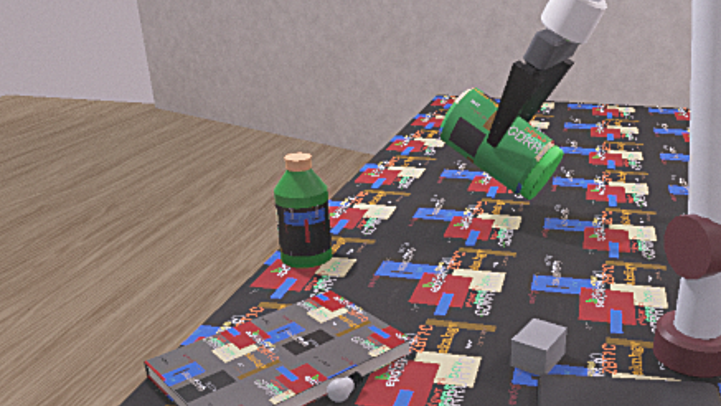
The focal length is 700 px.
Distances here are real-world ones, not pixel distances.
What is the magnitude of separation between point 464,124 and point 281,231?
27.0 cm

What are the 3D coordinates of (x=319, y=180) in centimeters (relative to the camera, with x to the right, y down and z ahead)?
(-4.7, -2.5, 84.8)

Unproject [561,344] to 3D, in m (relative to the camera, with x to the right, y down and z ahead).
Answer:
(0.190, 0.134, 0.637)

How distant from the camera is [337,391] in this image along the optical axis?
595 millimetres

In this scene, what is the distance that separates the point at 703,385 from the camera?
22.58 inches

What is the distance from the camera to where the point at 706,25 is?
21.17 inches

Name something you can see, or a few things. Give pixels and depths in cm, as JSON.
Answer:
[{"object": "bottle", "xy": [302, 215], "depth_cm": 83.6}, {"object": "jar", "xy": [512, 155], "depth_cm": 88.2}, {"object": "block", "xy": [538, 347], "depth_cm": 61.2}]

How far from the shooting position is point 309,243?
84.9 cm

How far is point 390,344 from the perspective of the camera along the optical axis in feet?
2.157

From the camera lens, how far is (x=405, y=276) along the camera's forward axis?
32.47 inches

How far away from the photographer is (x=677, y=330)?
0.611 meters

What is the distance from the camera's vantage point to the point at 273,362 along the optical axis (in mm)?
642
